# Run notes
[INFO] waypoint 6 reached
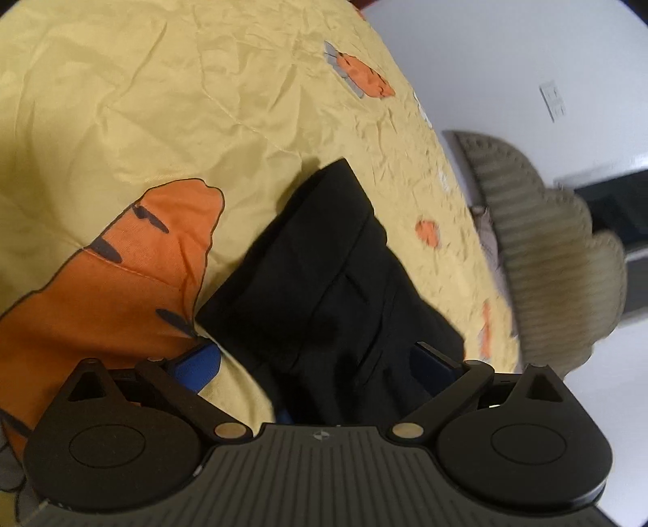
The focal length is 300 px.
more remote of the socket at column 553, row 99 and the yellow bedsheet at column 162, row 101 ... socket
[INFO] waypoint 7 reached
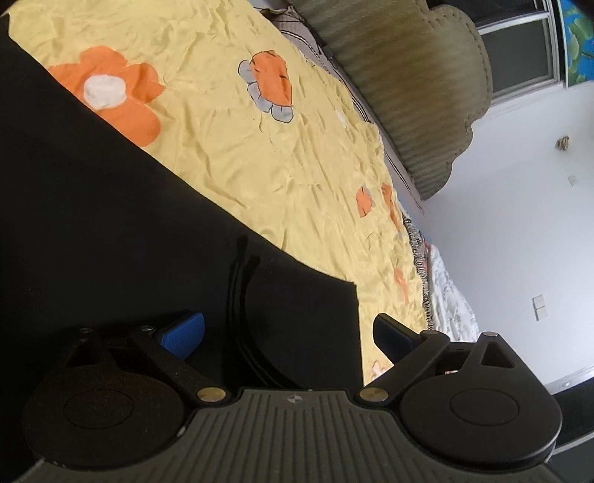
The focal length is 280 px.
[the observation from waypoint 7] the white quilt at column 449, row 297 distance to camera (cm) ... 98.6
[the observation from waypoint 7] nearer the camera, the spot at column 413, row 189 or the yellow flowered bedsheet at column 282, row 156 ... yellow flowered bedsheet at column 282, row 156
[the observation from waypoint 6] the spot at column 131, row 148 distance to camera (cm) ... 11.5
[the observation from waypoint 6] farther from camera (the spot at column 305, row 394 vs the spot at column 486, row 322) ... spot at column 486, row 322
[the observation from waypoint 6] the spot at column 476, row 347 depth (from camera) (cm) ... 53.1
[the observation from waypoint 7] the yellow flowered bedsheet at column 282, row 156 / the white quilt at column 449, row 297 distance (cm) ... 98.7
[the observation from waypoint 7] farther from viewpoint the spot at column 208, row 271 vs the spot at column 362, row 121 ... spot at column 362, row 121
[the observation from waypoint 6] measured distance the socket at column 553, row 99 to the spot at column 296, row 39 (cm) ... 131.4
